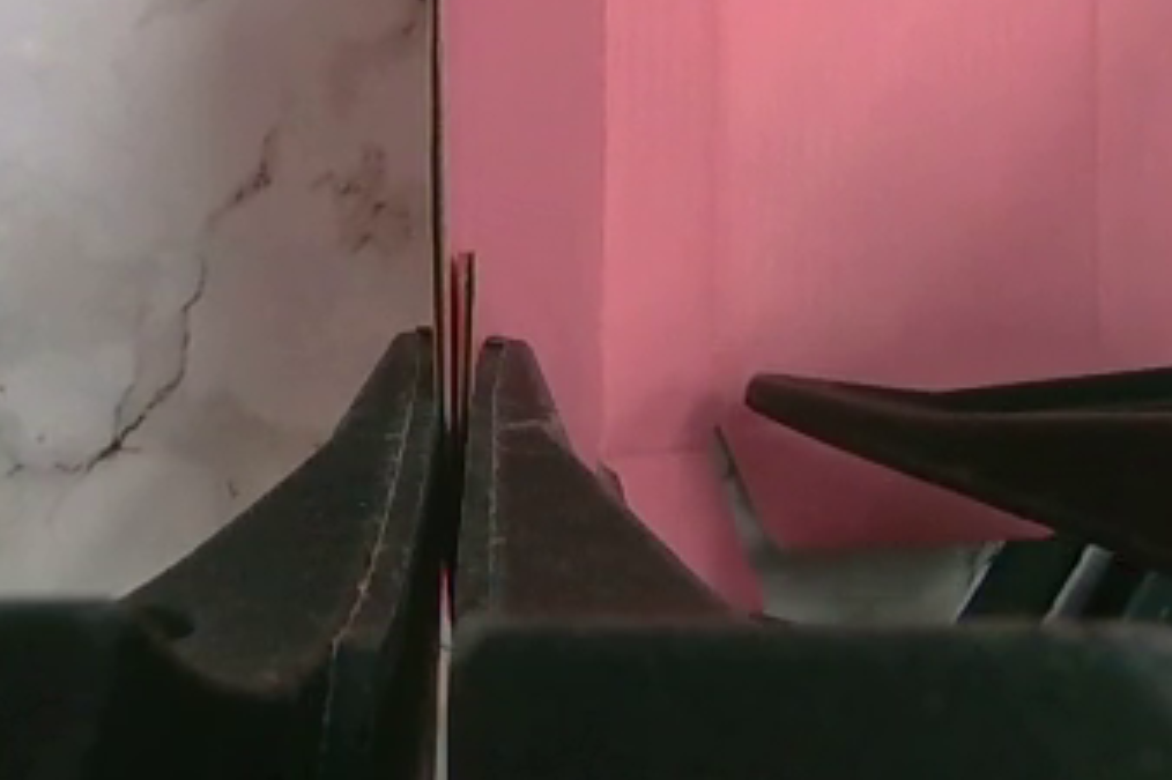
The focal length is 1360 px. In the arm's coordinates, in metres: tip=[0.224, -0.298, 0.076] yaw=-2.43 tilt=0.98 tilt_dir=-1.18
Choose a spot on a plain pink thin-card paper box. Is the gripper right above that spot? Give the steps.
Plain pink thin-card paper box: at (826, 74)
Where the gripper would land: (311, 334)
Gap right in the picture ≈ 0.091 m
Gap up in the picture ≈ 0.043 m
Picture right, in the arm's axes = (cos(yaw), sin(yaw)) = (cos(-2.43), sin(-2.43)) = (-0.757, -0.653)
Picture up, in the arm's axes = (-sin(yaw), cos(yaw)) = (0.653, -0.757)
Move = gap right · picture right + gap up · picture up = 0.091 · (-0.757, -0.653) + 0.043 · (0.653, -0.757) = (-0.041, -0.092) m
Target = tip + move = (0.224, -0.298) + (-0.041, -0.092) = (0.183, -0.390) m
Length of the move = √((-0.041)² + (-0.092)²) = 0.101 m
Lined up (within 0.02 m)? 0.101 ≥ 0.02, so no
